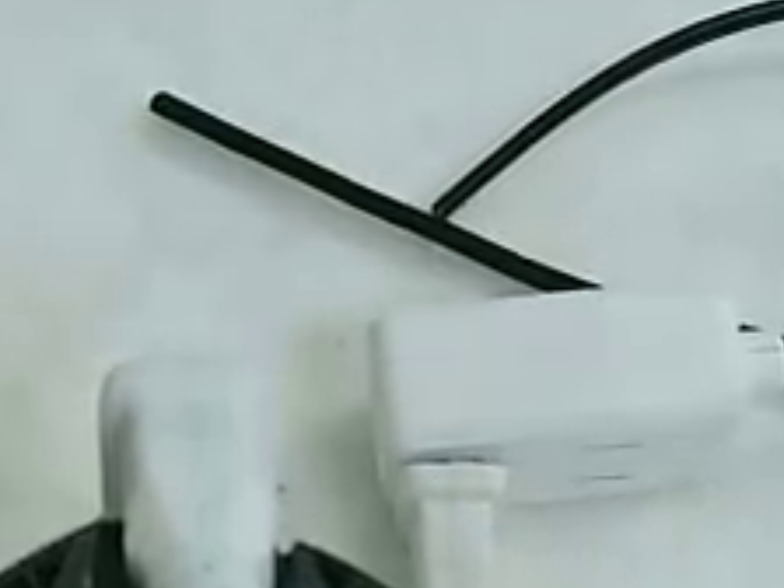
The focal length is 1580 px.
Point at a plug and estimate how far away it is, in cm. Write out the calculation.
Position in the image: (183, 460)
Endpoints: (127, 558), (274, 554)
Span in pixels = sqrt((274 - 127)**2 + (558 - 554)**2) = 147 px
Physical span ~ 1.2 cm
Distance = focal length * physical span / span in pixels = 1580 * 1.2 / 147 = 12.9 cm
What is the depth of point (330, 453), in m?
0.239
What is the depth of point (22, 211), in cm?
26.7
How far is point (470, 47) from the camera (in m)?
0.281
